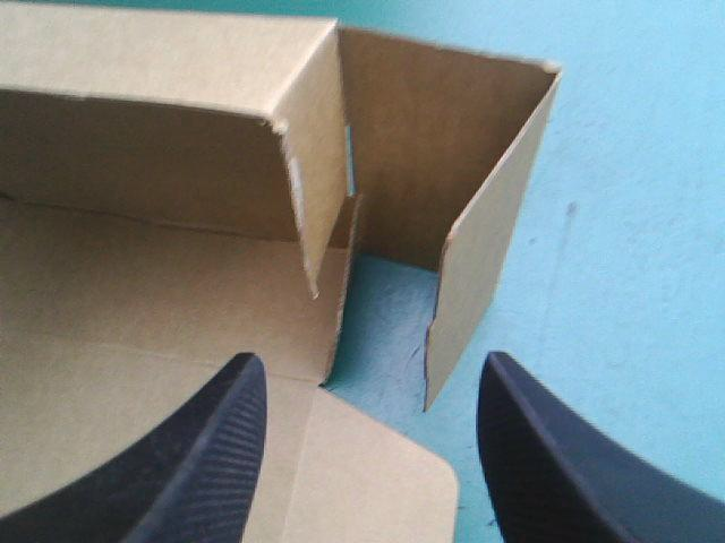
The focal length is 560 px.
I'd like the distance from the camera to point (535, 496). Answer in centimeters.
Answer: Maybe 9 centimeters.
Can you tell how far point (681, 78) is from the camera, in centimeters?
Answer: That's 42 centimeters.
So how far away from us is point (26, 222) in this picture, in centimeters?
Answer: Around 43 centimeters.
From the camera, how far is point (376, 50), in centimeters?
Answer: The depth is 25 centimeters.
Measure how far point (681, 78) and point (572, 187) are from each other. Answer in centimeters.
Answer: Close to 12 centimeters.
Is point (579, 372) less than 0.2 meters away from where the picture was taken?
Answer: no
